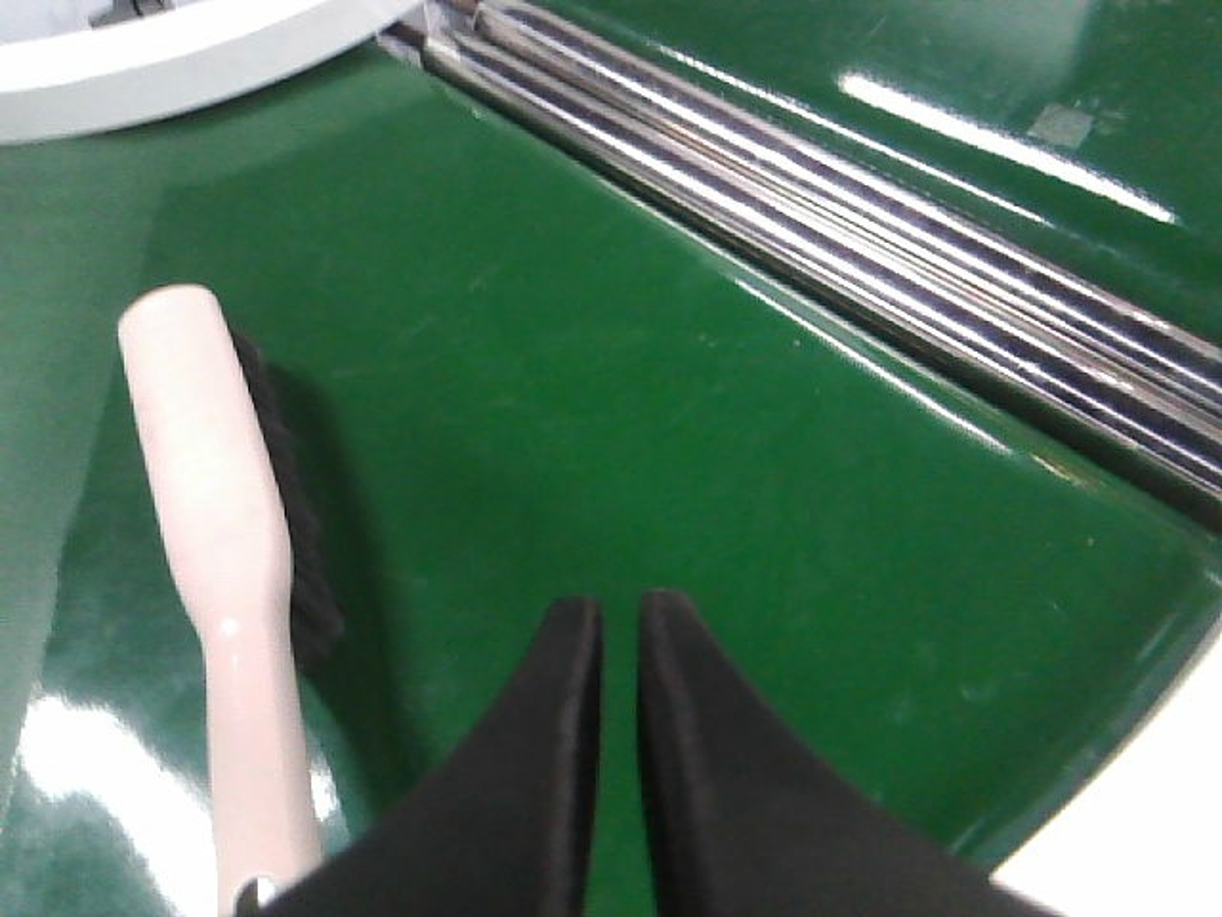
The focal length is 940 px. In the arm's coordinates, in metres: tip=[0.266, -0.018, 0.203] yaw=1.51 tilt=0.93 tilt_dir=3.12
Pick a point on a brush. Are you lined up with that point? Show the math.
Brush: at (222, 516)
Going straight down, the gripper lands at: (632, 874)
Error right in the image: about -0.127 m
Error up in the image: about 0.094 m
Image right, in the arm's axes = (cos(yaw), sin(yaw)) = (cos(1.51), sin(1.51)) = (0.061, 0.998)
Image up, in the arm's axes = (-sin(yaw), cos(yaw)) = (-0.998, 0.061)
Move = error right * image right + error up * image up = -0.127 * (0.061, 0.998) + 0.094 * (-0.998, 0.061) = (-0.102, -0.121) m
Target = tip + move = (0.266, -0.018) + (-0.102, -0.121) = (0.164, -0.139) m
Length of the move = sqrt((-0.102)^2 + (-0.121)^2) = 0.158 m
Lined up (within 0.02 m)? 0.158 >= 0.02, so no
